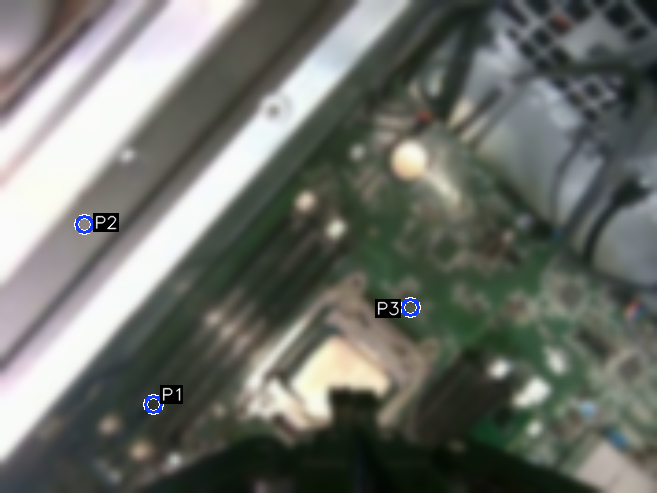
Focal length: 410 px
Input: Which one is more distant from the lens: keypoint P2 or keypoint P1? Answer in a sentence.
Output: Comparing how far keypoint P2 and keypoint P1 are from the camera, the farther is keypoint P1.
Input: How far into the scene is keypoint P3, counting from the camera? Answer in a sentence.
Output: Keypoint P3 has a depth from the camera of 22.9 cm.
